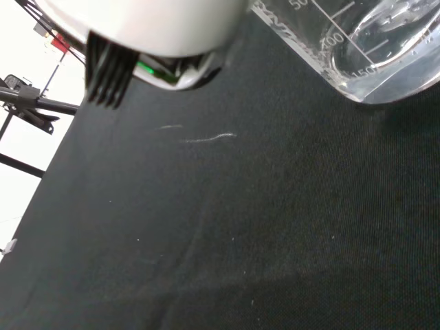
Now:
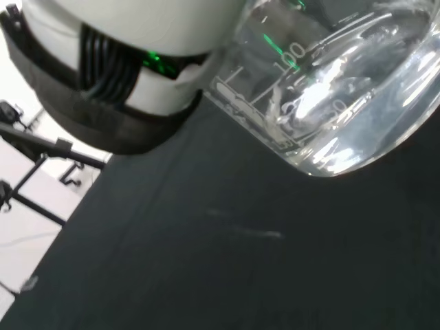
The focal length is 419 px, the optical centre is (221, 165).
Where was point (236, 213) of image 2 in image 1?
[187, 121]
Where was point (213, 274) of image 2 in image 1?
[162, 198]
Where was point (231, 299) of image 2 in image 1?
[178, 223]
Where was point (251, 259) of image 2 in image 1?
[200, 170]
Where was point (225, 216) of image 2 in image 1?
[177, 128]
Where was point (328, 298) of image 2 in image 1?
[286, 196]
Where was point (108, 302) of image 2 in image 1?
[67, 252]
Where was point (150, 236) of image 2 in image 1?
[108, 171]
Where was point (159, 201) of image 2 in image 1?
[118, 132]
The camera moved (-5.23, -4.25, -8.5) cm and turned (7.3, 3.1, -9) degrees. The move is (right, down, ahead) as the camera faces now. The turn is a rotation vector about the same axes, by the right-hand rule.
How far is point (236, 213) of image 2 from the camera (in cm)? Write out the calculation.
Match in image 1: (187, 121)
Lens distortion: small
With the camera's turn undone = (187, 121) rotated by (-7.3, -3.1, 9) degrees = (168, 168)
Parallax in x = 168 - 236 = -68 px
Pixels from centre = 168 - 221 = -53 px
Depth = (focal length * move right - pixels from centre * move ahead) / parallax = (419 * (-5.23) - (-53) * (-8.5)) / (-68) = (-2191.37 - 450.5) / (-68) = -2641.87 / (-68) = 38.9 cm
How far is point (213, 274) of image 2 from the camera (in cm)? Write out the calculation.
Match in image 1: (162, 198)
Lens distortion: small
With the camera's turn undone = (162, 198) rotated by (-7.3, -3.1, 9) degrees = (129, 241)
Parallax in x = 129 - 213 = -84 px
Pixels from centre = 129 - 221 = -92 px
Depth = (focal length * move right - pixels from centre * move ahead) / parallax = (419 * (-5.23) - (-92) * (-8.5)) / (-84) = (-2191.37 - 782) / (-84) = -2973.37 / (-84) = 35.4 cm
